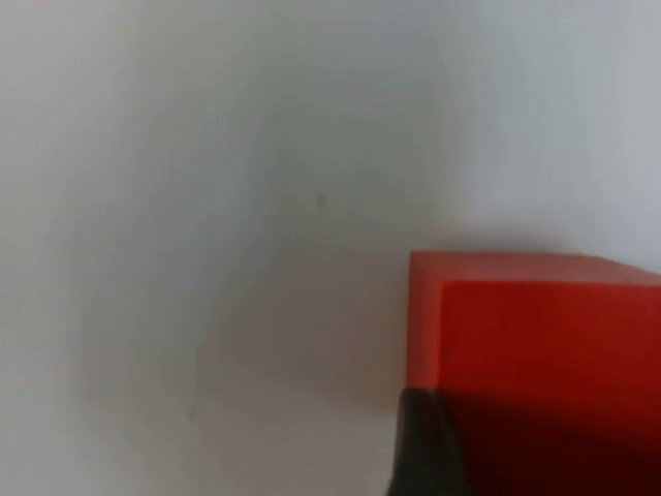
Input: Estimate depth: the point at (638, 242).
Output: 175 millimeters
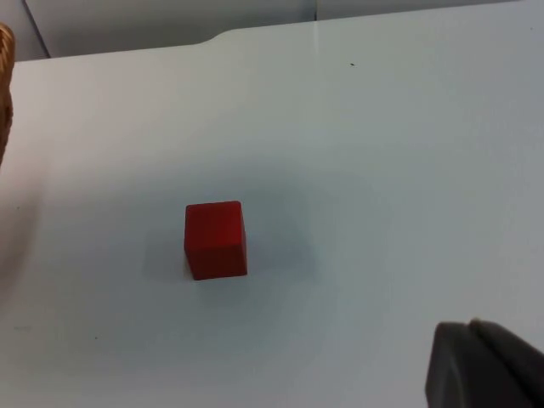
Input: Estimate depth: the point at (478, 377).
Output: 94 millimeters
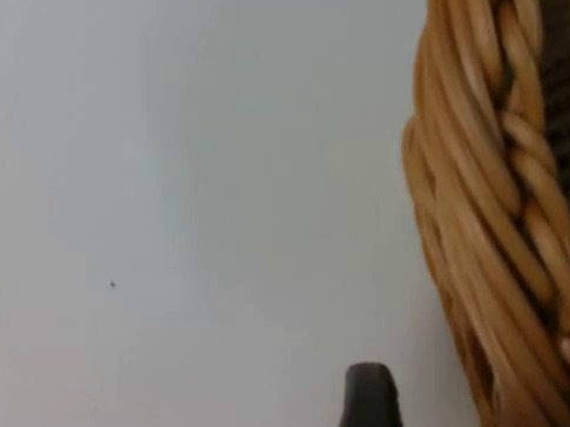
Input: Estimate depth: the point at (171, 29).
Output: 157 millimeters
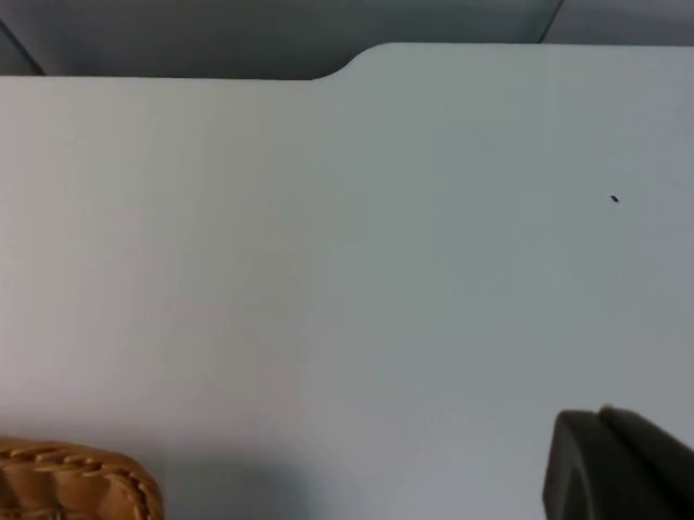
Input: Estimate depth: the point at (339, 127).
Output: 459 millimeters
